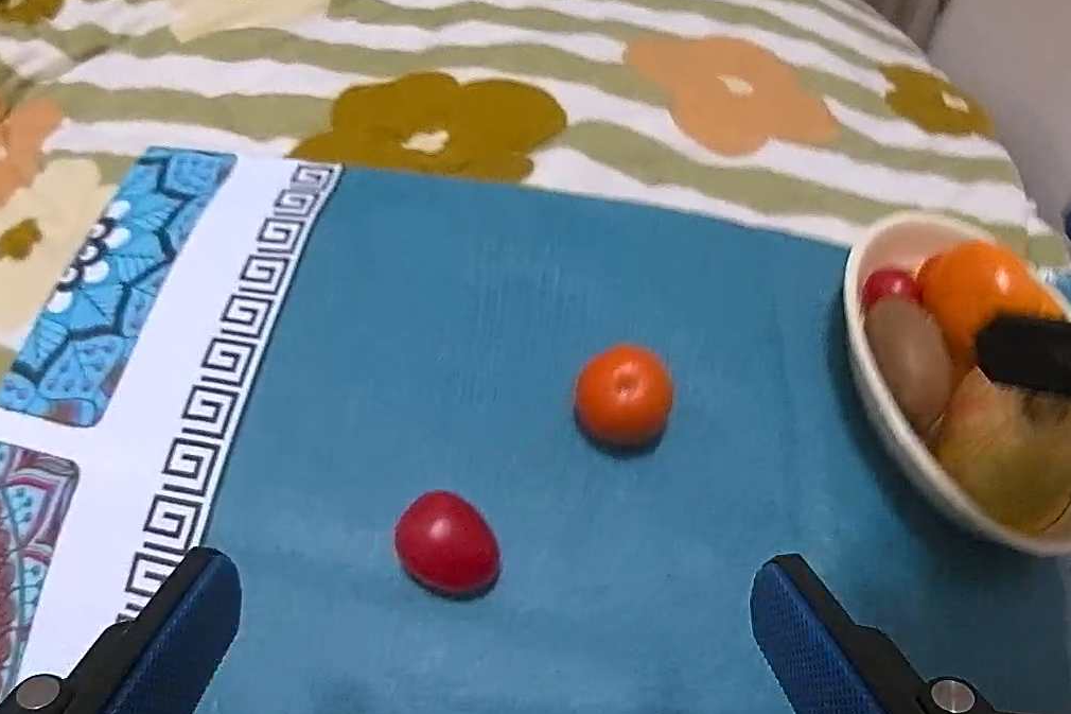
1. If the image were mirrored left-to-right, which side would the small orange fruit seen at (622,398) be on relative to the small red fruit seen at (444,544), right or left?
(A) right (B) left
(B) left
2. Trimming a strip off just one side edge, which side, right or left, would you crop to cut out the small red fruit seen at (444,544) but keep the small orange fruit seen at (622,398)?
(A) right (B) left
(B) left
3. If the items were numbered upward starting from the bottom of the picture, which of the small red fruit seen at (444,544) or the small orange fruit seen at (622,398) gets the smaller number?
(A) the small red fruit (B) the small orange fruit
(A) the small red fruit
